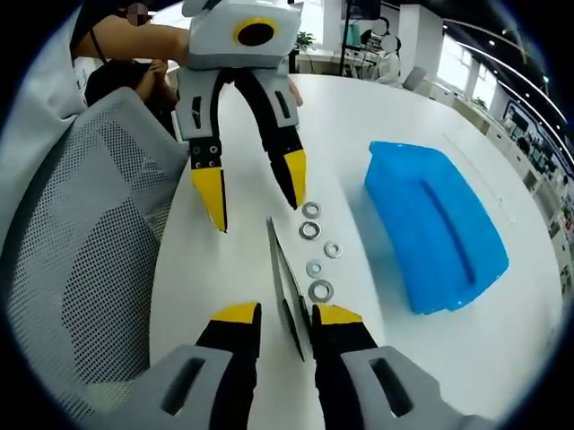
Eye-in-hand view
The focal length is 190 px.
Question: So how far away from us is the spot at pixel (433, 329) in this picture?
A. 108 mm
B. 191 mm
Answer: A

Question: How far off is the spot at pixel (165, 274) from the spot at pixel (295, 167)?
A. 80 mm
B. 148 mm
Answer: B

Question: How far is the spot at pixel (413, 304) away from the spot at pixel (257, 273)?
A. 72 mm
B. 39 mm
C. 134 mm
Answer: C

Question: Does the spot at pixel (295, 167) fall at a range of less than 200 mm from the camera?
A. No
B. Yes
Answer: B

Question: For the spot at pixel (165, 274) and the spot at pixel (168, 339), whose distance to the camera is larger?
A. the spot at pixel (165, 274)
B. the spot at pixel (168, 339)
Answer: A

